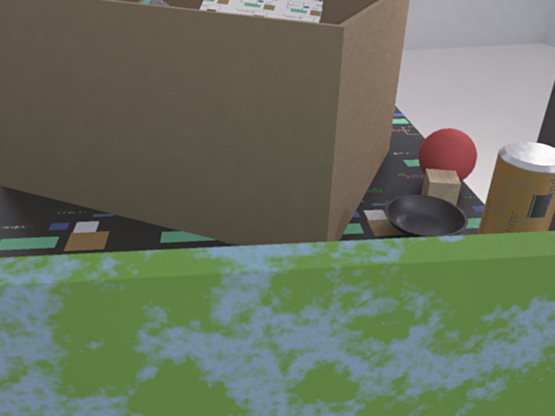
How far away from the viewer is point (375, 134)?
601 millimetres

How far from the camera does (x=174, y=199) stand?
525mm

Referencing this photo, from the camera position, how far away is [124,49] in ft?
1.523

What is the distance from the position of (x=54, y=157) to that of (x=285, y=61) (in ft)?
0.962

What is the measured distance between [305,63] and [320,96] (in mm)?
29

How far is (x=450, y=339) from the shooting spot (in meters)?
0.261

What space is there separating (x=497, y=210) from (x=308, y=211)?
0.525 ft

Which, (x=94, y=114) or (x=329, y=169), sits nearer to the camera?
(x=329, y=169)

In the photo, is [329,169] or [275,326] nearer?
[275,326]

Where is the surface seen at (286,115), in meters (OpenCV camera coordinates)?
(0.007, -0.077, 0.434)

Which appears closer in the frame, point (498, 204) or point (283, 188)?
point (498, 204)

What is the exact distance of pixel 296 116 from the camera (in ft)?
1.412

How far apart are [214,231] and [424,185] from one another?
257 millimetres

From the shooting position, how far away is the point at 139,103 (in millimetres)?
486

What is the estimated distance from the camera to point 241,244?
51.9 cm

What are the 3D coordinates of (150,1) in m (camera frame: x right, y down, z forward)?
(-0.159, -0.260, 0.657)

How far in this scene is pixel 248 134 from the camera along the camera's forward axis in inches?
17.98
